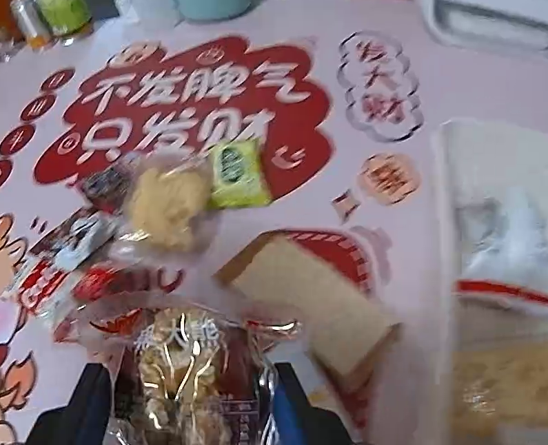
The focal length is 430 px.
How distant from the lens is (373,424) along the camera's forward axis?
235 mm

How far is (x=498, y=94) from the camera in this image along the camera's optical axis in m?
0.424

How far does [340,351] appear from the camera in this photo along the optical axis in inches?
10.01

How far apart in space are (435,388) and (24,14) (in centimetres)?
76.8

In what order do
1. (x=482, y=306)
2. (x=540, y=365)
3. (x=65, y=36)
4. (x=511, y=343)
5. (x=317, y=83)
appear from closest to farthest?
(x=540, y=365) < (x=511, y=343) < (x=482, y=306) < (x=317, y=83) < (x=65, y=36)

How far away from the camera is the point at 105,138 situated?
16.98 inches

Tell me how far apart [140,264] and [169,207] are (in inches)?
2.05

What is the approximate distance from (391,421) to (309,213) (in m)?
0.172

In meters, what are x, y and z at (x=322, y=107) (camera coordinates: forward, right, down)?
(0.423, 0.053, -0.118)

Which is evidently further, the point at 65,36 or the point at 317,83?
the point at 65,36

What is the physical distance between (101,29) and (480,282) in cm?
68.1

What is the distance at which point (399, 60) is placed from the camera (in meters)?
0.471

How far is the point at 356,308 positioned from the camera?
27.0cm

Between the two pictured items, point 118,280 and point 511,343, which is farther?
point 118,280

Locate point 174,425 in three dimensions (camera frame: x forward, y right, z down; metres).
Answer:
(0.088, -0.022, 0.047)

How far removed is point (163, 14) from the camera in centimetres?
57.2

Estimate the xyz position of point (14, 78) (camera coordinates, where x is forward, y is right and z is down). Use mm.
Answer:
(581, -419, -256)

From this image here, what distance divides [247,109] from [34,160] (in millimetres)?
250

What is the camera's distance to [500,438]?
0.592ft

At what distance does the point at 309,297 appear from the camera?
10.95 inches

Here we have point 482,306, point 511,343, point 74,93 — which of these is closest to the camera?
point 511,343

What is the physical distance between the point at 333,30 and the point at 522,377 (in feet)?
1.552

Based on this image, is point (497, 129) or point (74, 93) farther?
point (74, 93)
